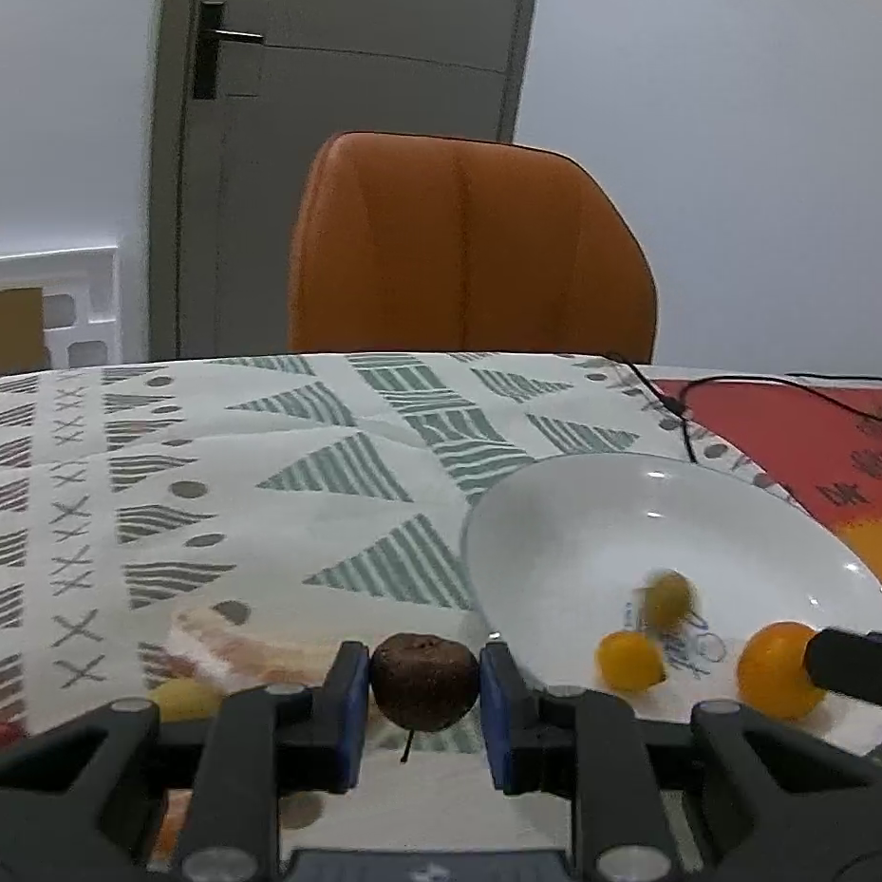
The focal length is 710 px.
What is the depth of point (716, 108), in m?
1.04
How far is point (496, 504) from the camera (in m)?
0.31
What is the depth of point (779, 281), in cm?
99.4
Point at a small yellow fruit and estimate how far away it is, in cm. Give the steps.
Position in the image: (632, 665)
Edges: (599, 671), (660, 651)
Apparent size = sqrt((660 - 599)^2 + (671 - 651)^2) = 64 px
Real size: about 2.5 cm
Distance from the camera = focal length * real size / apparent size = 710 * 2.5 / 64 = 27.7 cm
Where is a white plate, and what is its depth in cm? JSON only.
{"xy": [558, 545], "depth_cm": 32.7}
